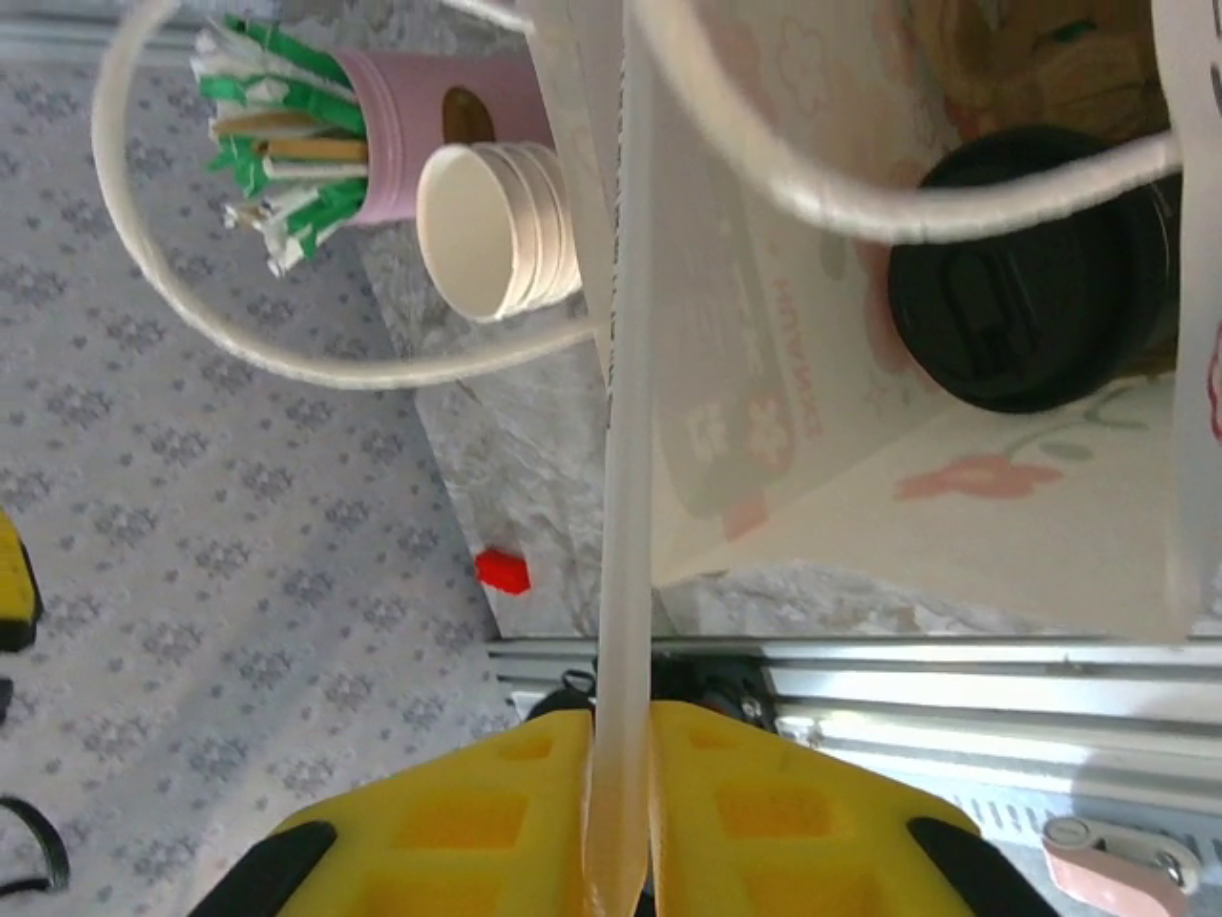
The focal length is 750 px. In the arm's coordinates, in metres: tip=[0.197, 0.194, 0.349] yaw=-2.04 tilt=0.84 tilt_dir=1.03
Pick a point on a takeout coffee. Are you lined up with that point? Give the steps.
Takeout coffee: pixel (1032, 268)
Where the gripper would land if lowered straight down: (1160, 373)
Gap right in the picture ≈ -0.030 m
Gap up in the picture ≈ 0.035 m
Picture right, in the arm's axes = (cos(yaw), sin(yaw)) = (cos(-2.04), sin(-2.04)) = (-0.452, -0.892)
Picture up, in the arm's axes = (-sin(yaw), cos(yaw)) = (0.892, -0.452)
Move = gap right × picture right + gap up × picture up = -0.030 × (-0.452, -0.892) + 0.035 × (0.892, -0.452) = (0.045, 0.011) m
Goal = tip + move = (0.197, 0.194) + (0.045, 0.011) = (0.242, 0.205) m
Distance to move = √(0.045² + 0.011²) = 0.046 m
Lined up (within 0.02 m)? 0.046 ≥ 0.02, so no
